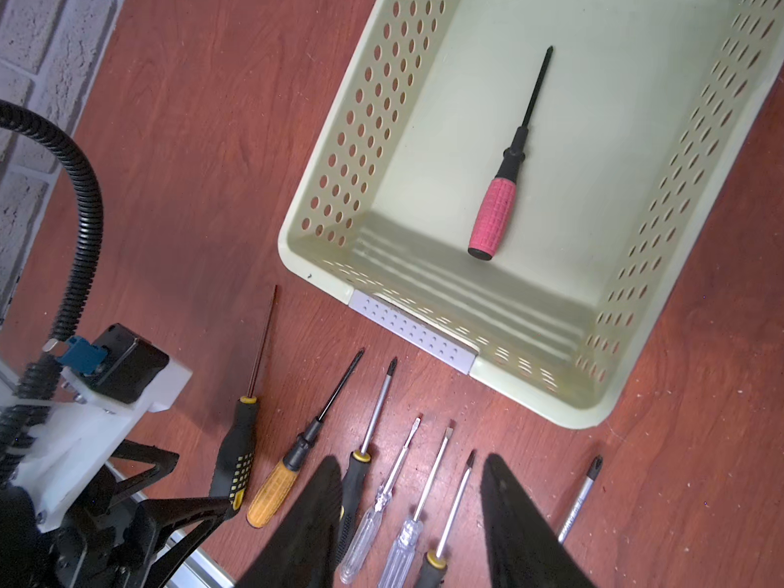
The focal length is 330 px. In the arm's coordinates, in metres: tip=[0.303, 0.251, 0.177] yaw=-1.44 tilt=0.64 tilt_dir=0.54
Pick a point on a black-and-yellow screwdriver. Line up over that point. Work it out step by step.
Black-and-yellow screwdriver: at (237, 450)
Spot straight below the gripper: (474, 381)
Offset right in the picture ≈ -0.200 m
Offset up in the picture ≈ -0.058 m
Picture right, in the arm's axes = (cos(yaw), sin(yaw)) = (cos(-1.44), sin(-1.44)) = (0.130, -0.991)
Picture up, in the arm's axes = (-sin(yaw), cos(yaw)) = (0.991, 0.130)
Move = offset right × picture right + offset up × picture up = -0.200 × (0.130, -0.991) + (-0.058) × (0.991, 0.130) = (-0.083, 0.191) m
New position = tip + move = (0.303, 0.251) + (-0.083, 0.191) = (0.220, 0.442) m
Distance to move = √((-0.083)² + 0.191²) = 0.208 m
Lined up before the move (within 0.02 m)? 0.208 ≥ 0.02, so no
